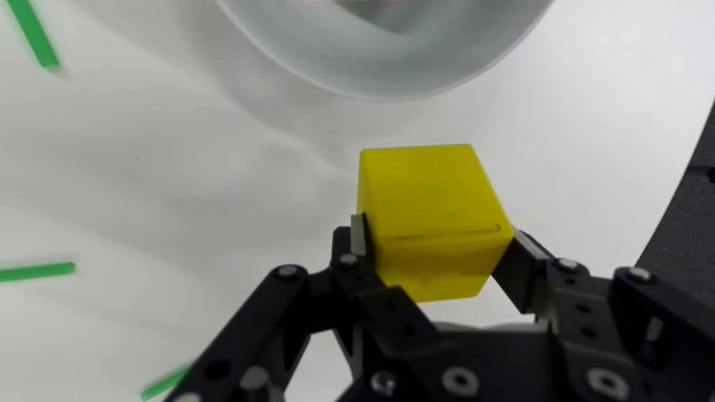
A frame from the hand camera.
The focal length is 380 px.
Straight-line distance, the white bowl seen at column 385, row 75 to the surface at column 664, row 198: 30 centimeters.
For the white bowl seen at column 385, row 75 versus the yellow block seen at column 430, row 192, the deeper object is the white bowl.
The distance from the camera to the surface at column 319, row 217 is 27 centimeters.
